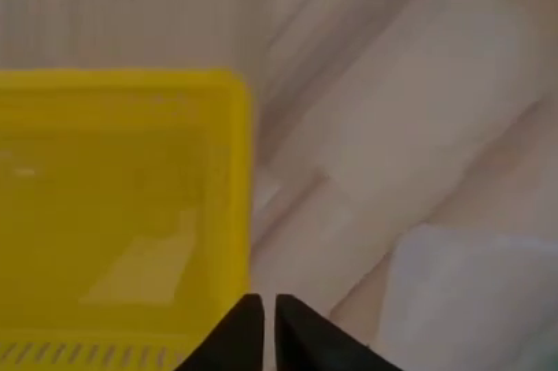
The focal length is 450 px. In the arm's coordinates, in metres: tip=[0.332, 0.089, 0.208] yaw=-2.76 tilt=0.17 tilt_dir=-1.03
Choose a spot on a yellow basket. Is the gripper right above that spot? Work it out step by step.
Yellow basket: at (28, 225)
Where the gripper would land: (258, 214)
Error right in the picture ~ -0.166 m
Error up in the picture ~ -0.006 m
Picture right, in the arm's axes = (cos(yaw), sin(yaw)) = (cos(-2.76), sin(-2.76)) = (-0.928, -0.372)
Picture up, in the arm's axes = (-sin(yaw), cos(yaw)) = (0.372, -0.928)
Move = error right * picture right + error up * picture up = -0.166 * (-0.928, -0.372) + (-0.006) * (0.372, -0.928) = (0.152, 0.067) m
New position = tip + move = (0.332, 0.089) + (0.152, 0.067) = (0.484, 0.156) m
Distance to move = sqrt(0.152**2 + 0.067**2) = 0.166 m
Lined up (within 0.02 m)? 0.166 >= 0.02, so no
